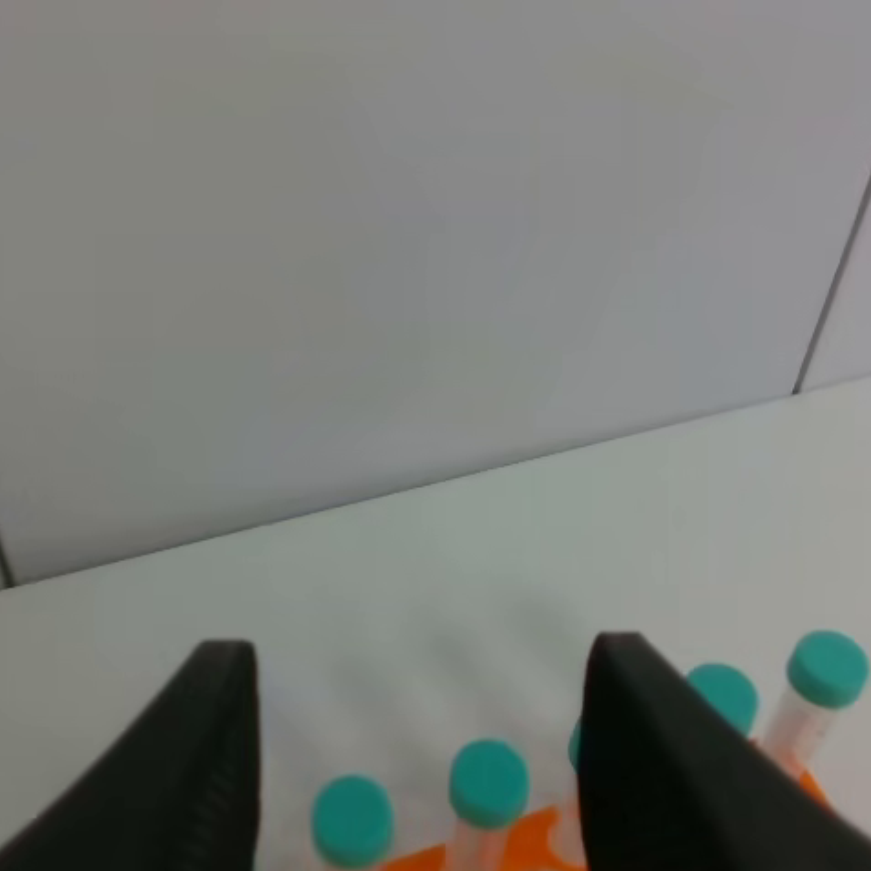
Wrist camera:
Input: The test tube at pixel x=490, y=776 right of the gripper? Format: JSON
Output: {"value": true}
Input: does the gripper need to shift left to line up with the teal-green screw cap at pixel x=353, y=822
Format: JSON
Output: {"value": true}
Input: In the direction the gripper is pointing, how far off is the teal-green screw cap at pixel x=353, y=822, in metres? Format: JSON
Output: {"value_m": 0.111}
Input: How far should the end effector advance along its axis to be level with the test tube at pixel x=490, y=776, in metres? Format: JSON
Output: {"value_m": 0.123}
